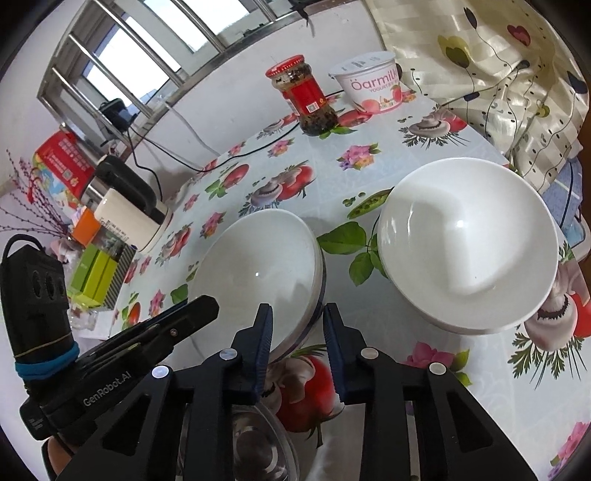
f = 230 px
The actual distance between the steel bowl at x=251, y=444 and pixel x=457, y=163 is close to 266 mm.
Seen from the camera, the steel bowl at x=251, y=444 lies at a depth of 140 mm.
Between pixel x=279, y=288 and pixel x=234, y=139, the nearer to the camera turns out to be pixel x=279, y=288.
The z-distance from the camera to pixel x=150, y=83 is 416 mm.
